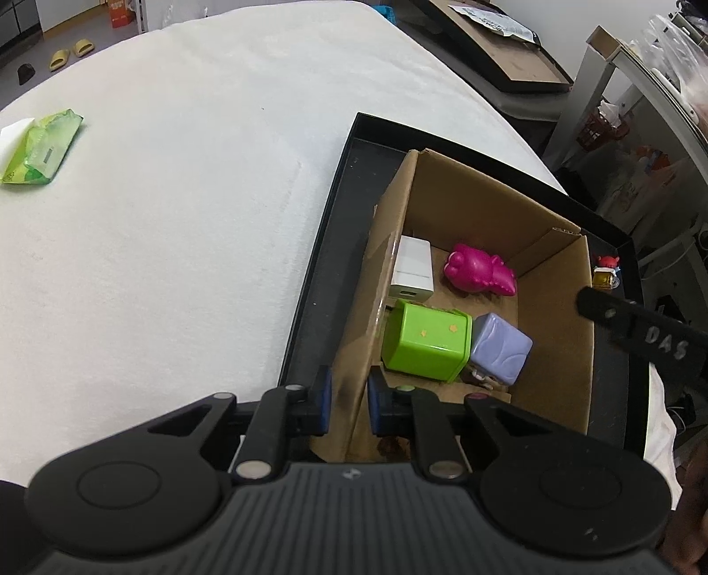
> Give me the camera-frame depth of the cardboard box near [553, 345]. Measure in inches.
8.0
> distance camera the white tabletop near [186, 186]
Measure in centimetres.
25.3
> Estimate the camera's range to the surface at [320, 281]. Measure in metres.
0.247
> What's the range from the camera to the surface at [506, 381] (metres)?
0.201
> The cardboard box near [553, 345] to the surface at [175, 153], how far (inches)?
14.4
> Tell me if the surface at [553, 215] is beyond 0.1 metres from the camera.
Yes
